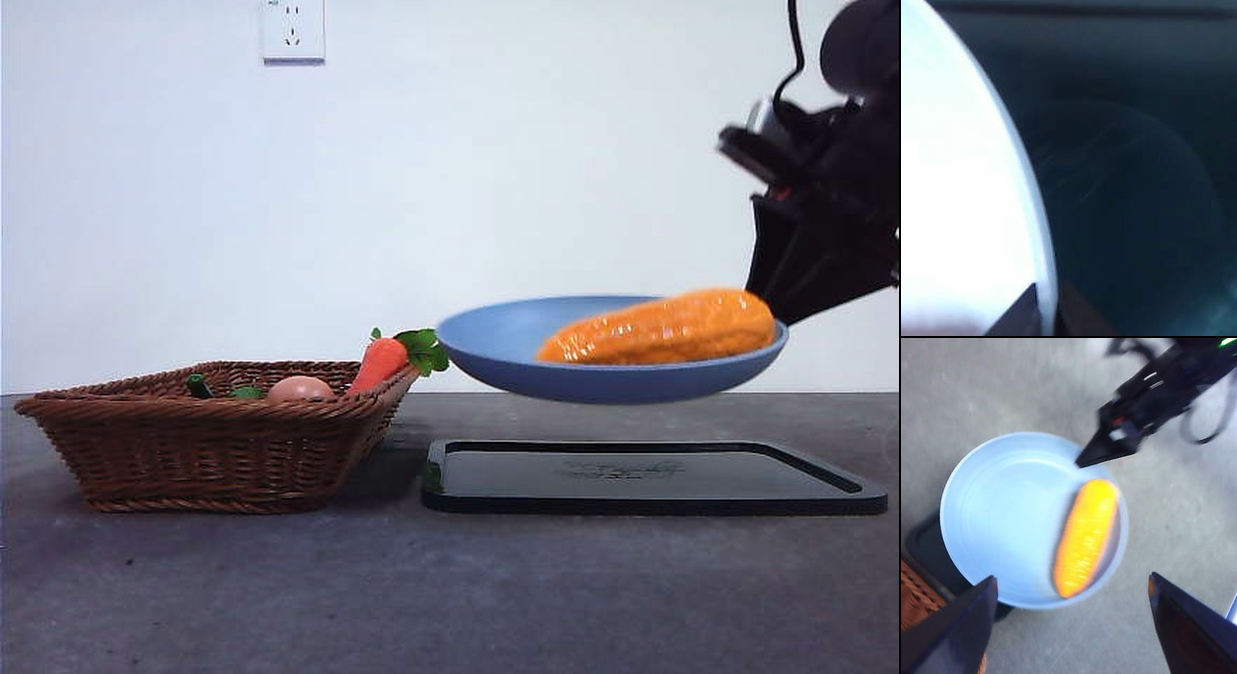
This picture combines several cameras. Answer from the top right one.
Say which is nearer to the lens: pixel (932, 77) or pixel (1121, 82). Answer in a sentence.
Pixel (932, 77) is closest.
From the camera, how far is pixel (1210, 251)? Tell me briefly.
Roughly 0.19 m.
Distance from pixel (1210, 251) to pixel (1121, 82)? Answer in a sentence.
I'd say 0.08 m.
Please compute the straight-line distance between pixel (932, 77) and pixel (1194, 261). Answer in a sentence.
That's roughly 0.12 m.
